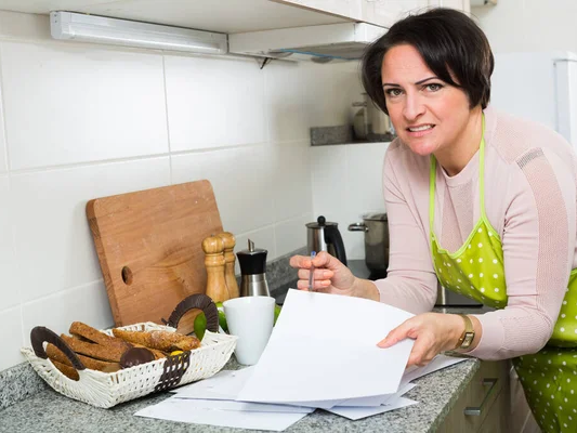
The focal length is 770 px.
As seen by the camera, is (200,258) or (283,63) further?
(283,63)

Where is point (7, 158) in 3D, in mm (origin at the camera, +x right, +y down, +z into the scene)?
(-488, -100, 1352)

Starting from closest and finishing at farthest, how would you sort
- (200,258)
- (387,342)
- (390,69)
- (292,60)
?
(387,342)
(390,69)
(200,258)
(292,60)

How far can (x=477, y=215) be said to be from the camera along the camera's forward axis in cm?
148

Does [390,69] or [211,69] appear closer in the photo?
[390,69]

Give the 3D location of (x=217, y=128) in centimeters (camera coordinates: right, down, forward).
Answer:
(-18, -22, 197)

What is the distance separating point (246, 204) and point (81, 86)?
0.69 metres

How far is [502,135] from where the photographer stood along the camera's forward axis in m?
1.46

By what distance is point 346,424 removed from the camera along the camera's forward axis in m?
1.13

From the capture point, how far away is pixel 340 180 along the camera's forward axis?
8.27ft

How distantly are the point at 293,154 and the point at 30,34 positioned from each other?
112 cm

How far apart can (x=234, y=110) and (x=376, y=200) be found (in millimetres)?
663

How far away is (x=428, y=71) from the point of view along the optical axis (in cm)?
141

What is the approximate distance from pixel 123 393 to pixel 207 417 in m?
0.14

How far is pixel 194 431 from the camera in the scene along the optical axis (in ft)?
3.73

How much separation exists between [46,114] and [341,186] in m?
1.25

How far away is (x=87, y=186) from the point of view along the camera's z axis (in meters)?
1.54

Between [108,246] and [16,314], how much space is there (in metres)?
0.24

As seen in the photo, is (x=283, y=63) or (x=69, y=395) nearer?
(x=69, y=395)

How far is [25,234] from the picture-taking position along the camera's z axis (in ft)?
4.56

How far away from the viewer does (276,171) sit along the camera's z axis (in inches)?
90.2

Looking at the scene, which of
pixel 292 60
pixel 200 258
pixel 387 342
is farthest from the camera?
pixel 292 60

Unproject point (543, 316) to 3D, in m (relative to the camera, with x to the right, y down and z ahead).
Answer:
(0.45, 0.18, 1.36)
